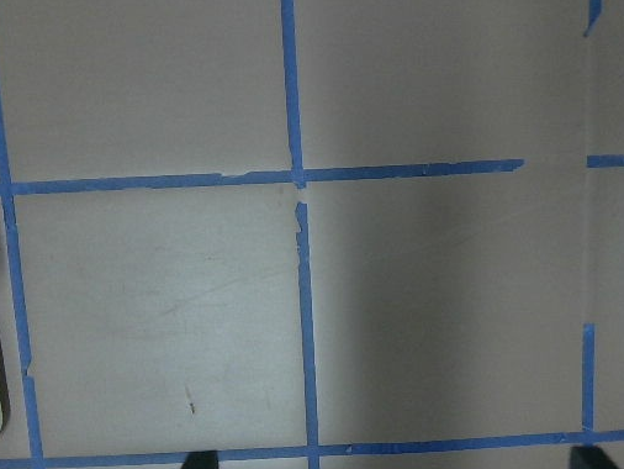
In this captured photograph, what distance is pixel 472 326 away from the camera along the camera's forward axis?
0.48 m

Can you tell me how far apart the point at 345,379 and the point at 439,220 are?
159 millimetres

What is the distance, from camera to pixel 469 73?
46.0 centimetres

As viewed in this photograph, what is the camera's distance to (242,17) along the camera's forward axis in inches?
18.31

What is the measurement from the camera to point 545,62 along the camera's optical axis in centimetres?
45.6

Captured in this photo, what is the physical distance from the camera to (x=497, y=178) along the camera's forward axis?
467mm

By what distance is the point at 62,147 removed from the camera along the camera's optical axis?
19.00 inches

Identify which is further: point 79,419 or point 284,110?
point 79,419

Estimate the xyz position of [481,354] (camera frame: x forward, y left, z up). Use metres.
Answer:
(0.482, -0.146, -0.104)

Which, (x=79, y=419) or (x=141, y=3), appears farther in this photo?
(x=79, y=419)

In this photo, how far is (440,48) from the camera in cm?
45.9

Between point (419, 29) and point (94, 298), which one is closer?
point (419, 29)

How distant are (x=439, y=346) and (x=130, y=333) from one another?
0.869 ft

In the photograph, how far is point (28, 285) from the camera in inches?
19.51

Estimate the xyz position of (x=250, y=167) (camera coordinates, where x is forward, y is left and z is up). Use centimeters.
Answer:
(47.6, 5.0, 5.5)

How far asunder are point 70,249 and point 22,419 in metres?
0.16

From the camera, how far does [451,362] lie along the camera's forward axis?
1.587ft

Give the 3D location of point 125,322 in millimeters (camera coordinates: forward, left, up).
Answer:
(494, 158, -75)

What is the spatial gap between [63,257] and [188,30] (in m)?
0.21

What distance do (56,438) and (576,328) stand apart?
0.46 m

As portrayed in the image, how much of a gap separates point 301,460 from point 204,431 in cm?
8.9
